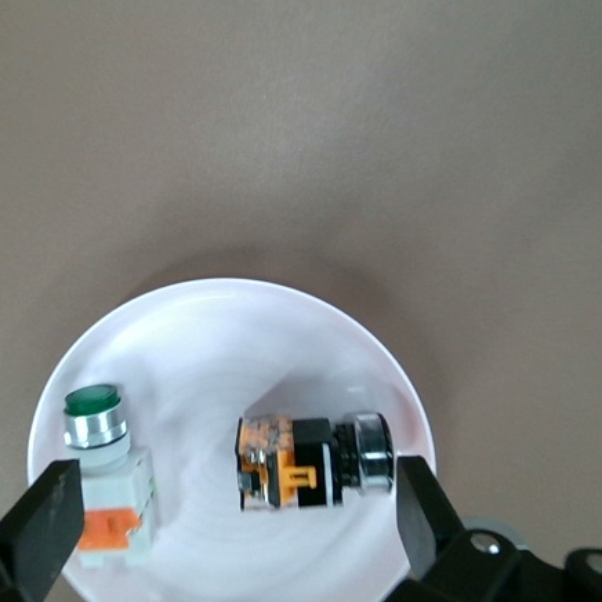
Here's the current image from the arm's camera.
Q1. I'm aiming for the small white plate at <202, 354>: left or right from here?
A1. left

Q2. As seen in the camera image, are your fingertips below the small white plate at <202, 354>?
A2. yep

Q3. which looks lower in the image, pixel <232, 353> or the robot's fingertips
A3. the robot's fingertips

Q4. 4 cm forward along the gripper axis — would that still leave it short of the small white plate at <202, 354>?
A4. yep

